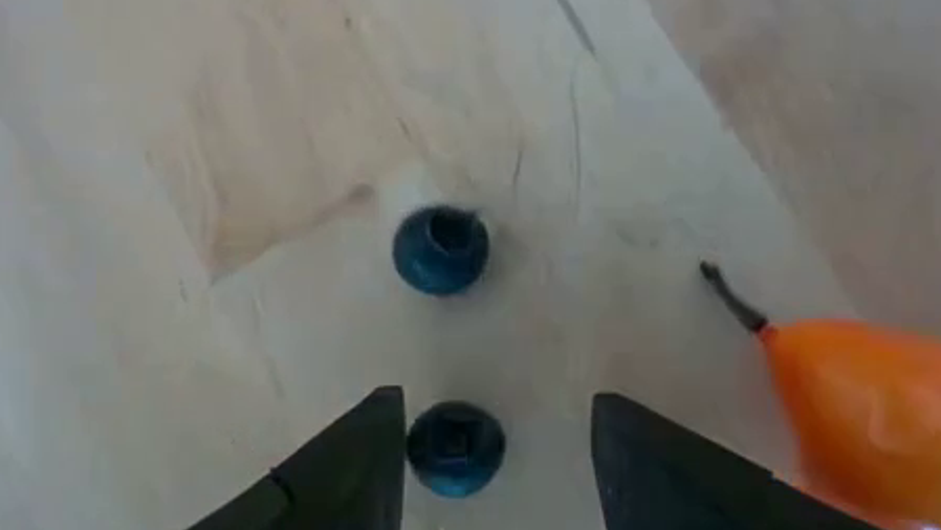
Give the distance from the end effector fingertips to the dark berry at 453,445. approximately 0.3in
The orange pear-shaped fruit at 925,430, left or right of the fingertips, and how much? right by 1.9in
